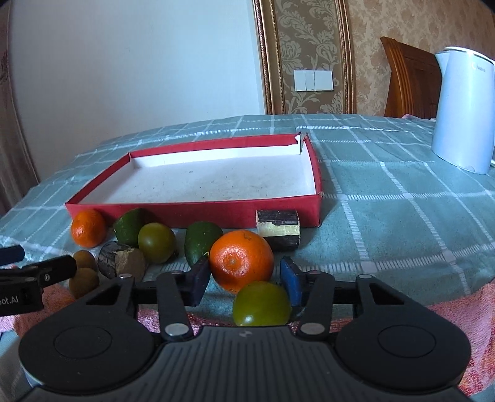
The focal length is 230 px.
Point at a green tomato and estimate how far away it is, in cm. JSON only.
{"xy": [261, 305], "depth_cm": 10.8}
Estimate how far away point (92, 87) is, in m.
0.762
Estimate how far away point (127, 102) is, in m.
0.833
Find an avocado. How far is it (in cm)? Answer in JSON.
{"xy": [200, 240], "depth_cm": 17.7}
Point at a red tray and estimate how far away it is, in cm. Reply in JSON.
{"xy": [186, 212], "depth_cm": 21.3}
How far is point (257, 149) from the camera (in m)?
0.363
